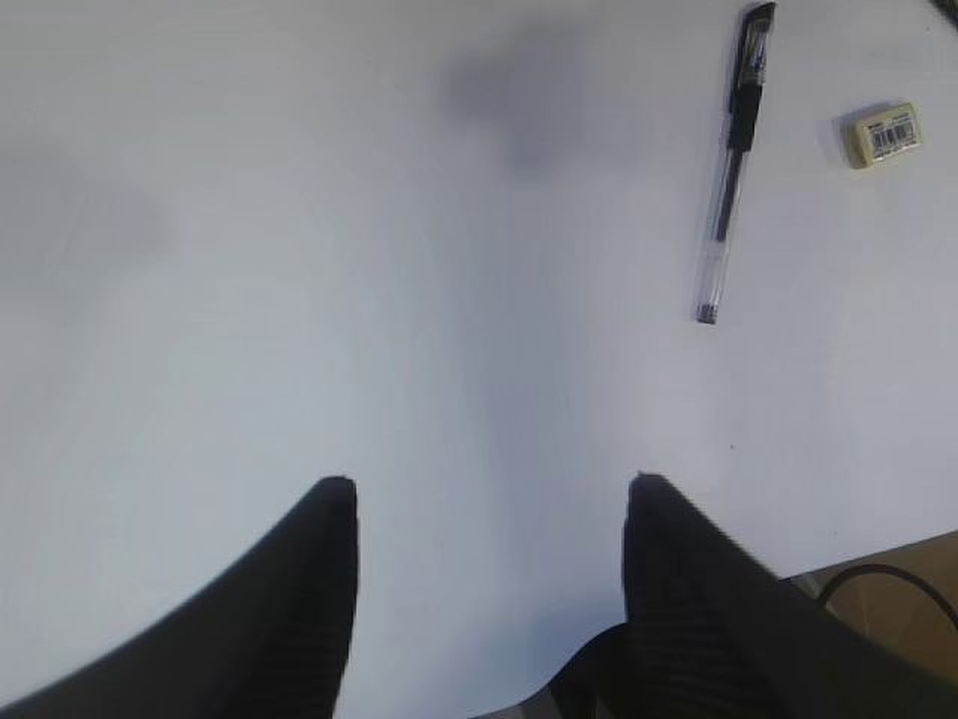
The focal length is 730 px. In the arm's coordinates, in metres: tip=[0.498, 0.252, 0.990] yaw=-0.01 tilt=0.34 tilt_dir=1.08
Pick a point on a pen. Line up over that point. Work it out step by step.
Pen: pixel (756, 26)
Spot straight below the gripper: (408, 372)
Gap right in the image ≈ 0.160 m
Gap up in the image ≈ 0.162 m
Image right, in the arm's axes = (cos(yaw), sin(yaw)) = (cos(-0.01), sin(-0.01)) = (1.000, -0.010)
Image up, in the arm's axes = (-sin(yaw), cos(yaw)) = (0.010, 1.000)
Move = gap right × image right + gap up × image up = 0.160 × (1.000, -0.010) + 0.162 × (0.010, 1.000) = (0.162, 0.160) m
Target = tip + move = (0.498, 0.252) + (0.162, 0.160) = (0.660, 0.412) m
Distance to move = √(0.162² + 0.160²) = 0.228 m
Lined up already (within 0.02 m)? 0.228 ≥ 0.02, so no
